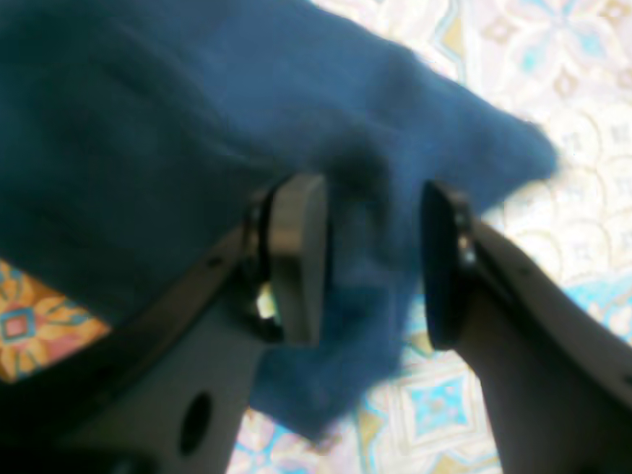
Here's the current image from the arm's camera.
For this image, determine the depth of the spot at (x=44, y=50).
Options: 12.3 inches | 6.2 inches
6.2 inches

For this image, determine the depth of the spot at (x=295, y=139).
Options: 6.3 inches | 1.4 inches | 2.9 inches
6.3 inches

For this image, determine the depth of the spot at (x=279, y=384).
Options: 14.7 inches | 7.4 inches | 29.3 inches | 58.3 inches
7.4 inches

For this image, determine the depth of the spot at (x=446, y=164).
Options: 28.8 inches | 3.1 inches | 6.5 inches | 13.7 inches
6.5 inches

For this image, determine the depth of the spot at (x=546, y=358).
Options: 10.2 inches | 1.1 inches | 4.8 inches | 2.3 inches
2.3 inches

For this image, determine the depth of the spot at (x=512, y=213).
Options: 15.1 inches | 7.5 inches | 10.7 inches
7.5 inches

